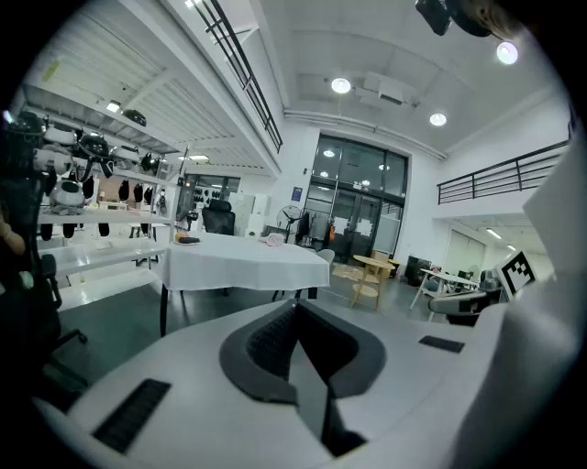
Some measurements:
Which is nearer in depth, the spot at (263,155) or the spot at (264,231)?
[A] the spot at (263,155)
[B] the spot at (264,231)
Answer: [A]
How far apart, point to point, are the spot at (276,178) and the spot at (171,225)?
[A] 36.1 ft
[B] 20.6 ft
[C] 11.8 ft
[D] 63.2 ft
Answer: [C]
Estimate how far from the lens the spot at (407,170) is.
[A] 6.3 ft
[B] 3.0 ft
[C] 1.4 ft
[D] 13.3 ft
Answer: [D]
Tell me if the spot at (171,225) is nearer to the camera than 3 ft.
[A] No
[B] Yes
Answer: [A]
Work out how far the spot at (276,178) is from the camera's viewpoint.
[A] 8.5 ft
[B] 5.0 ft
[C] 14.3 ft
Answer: [C]
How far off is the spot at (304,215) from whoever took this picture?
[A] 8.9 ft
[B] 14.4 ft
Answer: [B]
